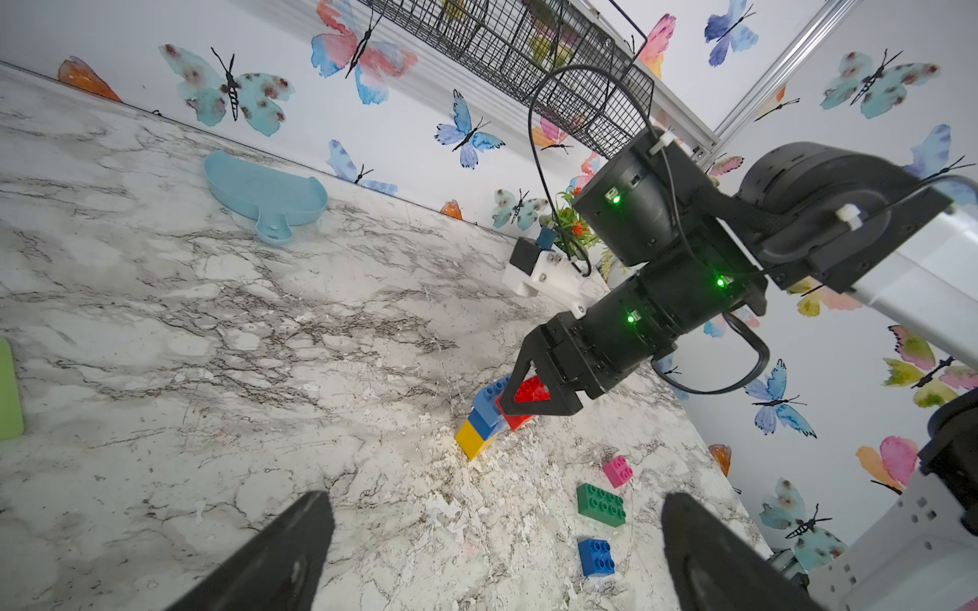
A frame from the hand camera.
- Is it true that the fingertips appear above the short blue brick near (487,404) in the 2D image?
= nope
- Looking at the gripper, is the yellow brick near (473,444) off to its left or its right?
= left
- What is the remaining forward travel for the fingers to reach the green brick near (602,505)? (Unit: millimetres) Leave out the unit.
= 225
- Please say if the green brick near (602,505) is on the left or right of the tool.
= right
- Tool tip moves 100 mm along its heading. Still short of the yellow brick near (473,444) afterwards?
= yep
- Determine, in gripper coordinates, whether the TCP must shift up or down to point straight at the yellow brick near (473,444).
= down
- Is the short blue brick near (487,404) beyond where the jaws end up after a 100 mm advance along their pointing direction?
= yep
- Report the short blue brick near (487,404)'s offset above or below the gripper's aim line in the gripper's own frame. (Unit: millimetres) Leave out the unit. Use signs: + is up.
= -134
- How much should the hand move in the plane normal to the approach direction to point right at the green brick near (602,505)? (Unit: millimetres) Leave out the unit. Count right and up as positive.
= (141, -318)
